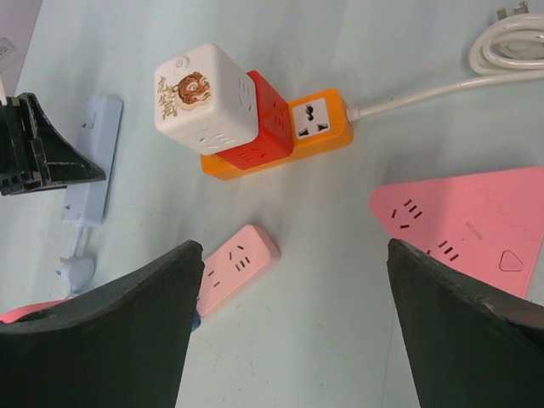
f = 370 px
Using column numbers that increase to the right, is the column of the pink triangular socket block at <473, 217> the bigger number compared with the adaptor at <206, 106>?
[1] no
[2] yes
[2] yes
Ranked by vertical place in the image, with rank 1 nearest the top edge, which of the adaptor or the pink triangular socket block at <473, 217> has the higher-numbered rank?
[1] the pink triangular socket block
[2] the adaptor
[1] the pink triangular socket block
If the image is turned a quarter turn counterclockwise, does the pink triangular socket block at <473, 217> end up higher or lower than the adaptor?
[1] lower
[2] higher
[2] higher
